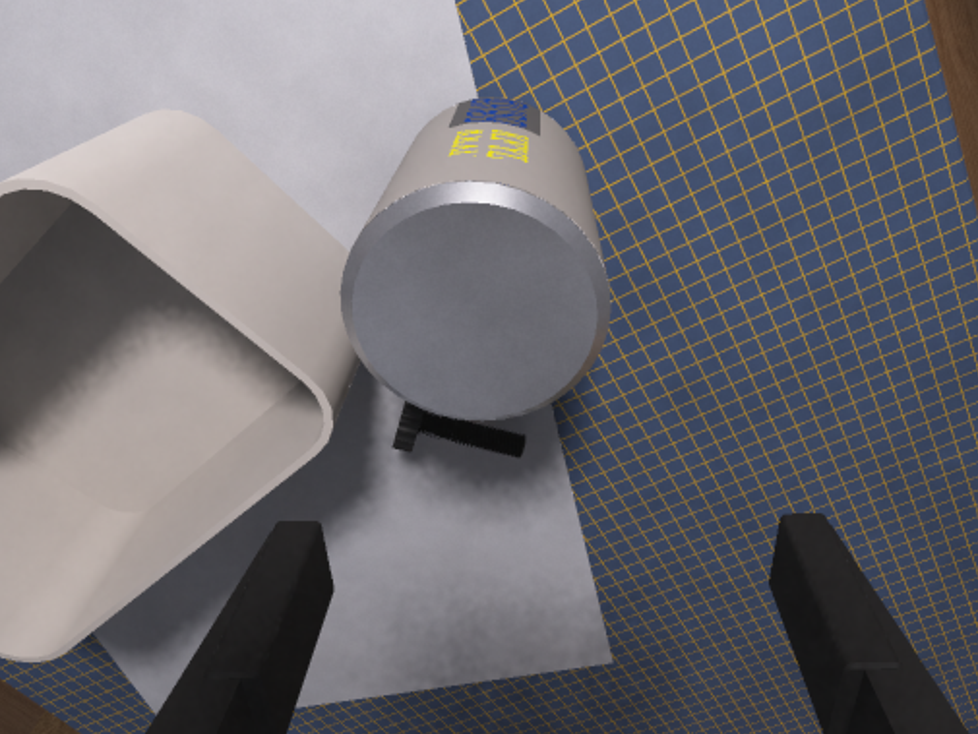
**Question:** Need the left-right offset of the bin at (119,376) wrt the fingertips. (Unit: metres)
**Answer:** left: 0.195m

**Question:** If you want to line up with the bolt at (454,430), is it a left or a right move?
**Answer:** left

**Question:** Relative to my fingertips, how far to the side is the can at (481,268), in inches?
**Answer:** left: 0.7in

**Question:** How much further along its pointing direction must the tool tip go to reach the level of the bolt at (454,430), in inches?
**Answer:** 7.1in

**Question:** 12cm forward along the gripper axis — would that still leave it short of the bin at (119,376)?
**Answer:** yes

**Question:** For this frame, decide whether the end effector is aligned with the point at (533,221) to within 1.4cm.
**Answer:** no

